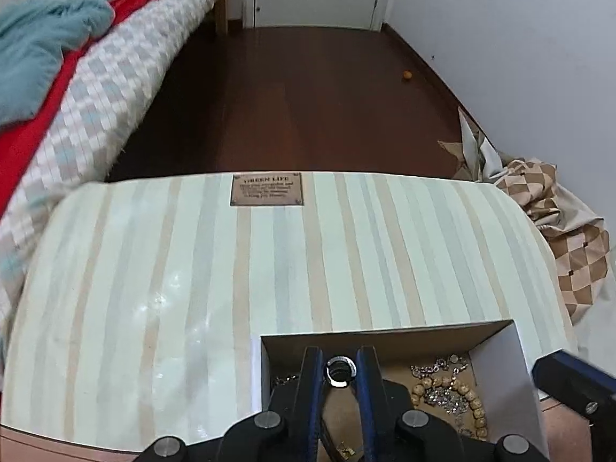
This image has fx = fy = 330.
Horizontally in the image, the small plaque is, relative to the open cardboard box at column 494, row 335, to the left.
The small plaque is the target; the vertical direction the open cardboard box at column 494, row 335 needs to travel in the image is up.
